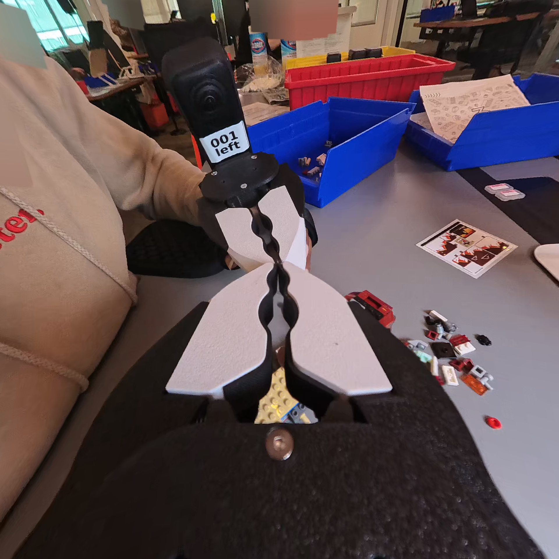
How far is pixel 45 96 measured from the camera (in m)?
0.252

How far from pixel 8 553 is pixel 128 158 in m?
0.410

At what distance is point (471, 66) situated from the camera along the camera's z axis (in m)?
2.586

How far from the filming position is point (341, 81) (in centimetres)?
59.4

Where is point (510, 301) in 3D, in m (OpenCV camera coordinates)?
(0.257, 0.025, 0.261)

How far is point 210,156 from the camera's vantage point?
0.698 ft

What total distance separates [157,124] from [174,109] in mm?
418

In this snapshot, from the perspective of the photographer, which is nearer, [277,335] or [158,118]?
[277,335]

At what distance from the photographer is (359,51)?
0.776 metres

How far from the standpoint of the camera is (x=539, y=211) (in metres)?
0.362

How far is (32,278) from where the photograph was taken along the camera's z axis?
0.202 m

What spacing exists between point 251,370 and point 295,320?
3.0 centimetres

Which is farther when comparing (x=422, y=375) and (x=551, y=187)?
(x=551, y=187)

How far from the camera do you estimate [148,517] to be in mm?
40

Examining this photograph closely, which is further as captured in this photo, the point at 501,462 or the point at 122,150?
the point at 122,150

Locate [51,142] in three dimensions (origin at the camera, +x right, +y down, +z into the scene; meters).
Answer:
(-0.246, -0.148, 0.253)

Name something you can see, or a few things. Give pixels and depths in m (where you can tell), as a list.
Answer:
- sticker sheet (466, 246): 0.326 m
- red brick build (372, 305)

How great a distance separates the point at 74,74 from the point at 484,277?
4.253 metres
